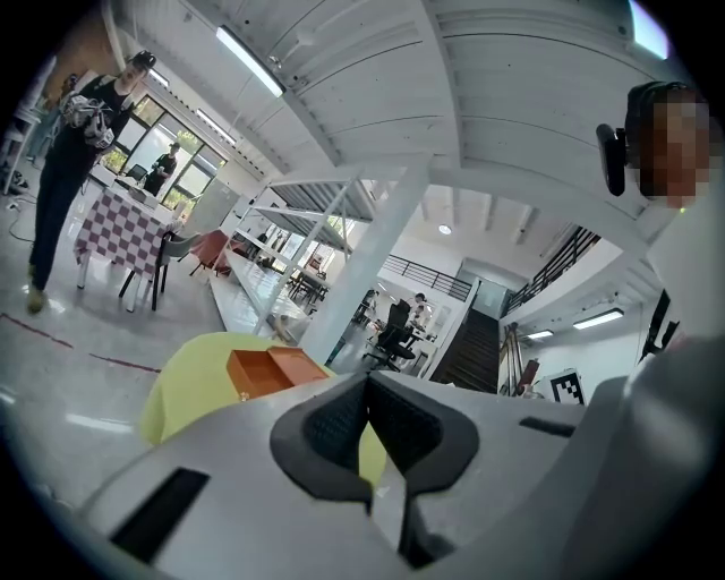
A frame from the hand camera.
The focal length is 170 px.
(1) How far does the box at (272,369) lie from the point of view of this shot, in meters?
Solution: roughly 0.424 m
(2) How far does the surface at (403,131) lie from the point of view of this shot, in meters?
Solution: roughly 1.526 m
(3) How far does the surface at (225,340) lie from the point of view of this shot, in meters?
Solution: roughly 0.439 m
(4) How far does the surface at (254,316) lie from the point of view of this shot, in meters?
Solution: roughly 2.017 m
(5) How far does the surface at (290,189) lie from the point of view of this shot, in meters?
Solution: roughly 2.047 m
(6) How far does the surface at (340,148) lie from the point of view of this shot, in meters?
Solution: roughly 2.236 m
